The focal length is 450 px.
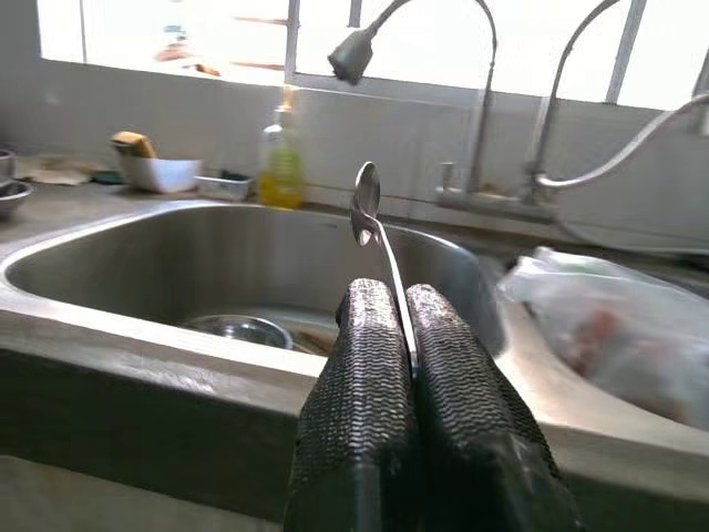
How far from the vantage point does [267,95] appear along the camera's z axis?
740 millimetres

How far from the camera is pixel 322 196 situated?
766mm

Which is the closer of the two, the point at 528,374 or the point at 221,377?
the point at 221,377

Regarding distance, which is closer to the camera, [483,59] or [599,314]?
[599,314]

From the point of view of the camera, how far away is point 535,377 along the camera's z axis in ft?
0.970

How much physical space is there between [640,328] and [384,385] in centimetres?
35.7

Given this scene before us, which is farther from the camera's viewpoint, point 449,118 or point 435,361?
point 449,118

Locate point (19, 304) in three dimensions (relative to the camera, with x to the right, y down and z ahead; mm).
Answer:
(-220, 29, 294)

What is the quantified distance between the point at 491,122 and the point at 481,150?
10.6 cm

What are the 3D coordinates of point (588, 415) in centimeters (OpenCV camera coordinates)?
(13.4, 8.9, 25.7)

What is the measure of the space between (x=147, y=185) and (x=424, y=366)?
0.725 metres

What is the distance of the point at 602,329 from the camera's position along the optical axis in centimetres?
35.8

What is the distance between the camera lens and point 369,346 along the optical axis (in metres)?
0.069

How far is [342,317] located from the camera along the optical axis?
0.269ft

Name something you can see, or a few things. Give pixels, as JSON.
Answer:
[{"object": "metal spoon", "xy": [368, 210]}]

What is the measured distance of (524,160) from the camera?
0.687 meters

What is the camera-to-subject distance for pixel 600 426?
0.808 ft

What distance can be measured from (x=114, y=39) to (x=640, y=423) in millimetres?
1051
